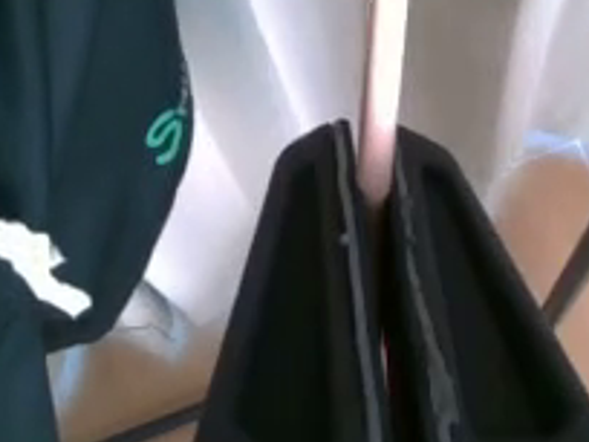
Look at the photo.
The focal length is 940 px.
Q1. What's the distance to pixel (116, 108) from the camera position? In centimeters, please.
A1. Close to 48.7 centimeters.

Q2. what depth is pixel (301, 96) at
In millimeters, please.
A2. Somewhere near 756 millimeters.

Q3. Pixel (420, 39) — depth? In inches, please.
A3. The camera is 33.2 inches from pixel (420, 39).

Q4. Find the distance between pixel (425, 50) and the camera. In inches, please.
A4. I'd say 34.0 inches.

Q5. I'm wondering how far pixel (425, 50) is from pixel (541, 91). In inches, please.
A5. Approximately 12.6 inches.

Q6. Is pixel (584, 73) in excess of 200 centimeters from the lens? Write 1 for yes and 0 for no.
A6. 0

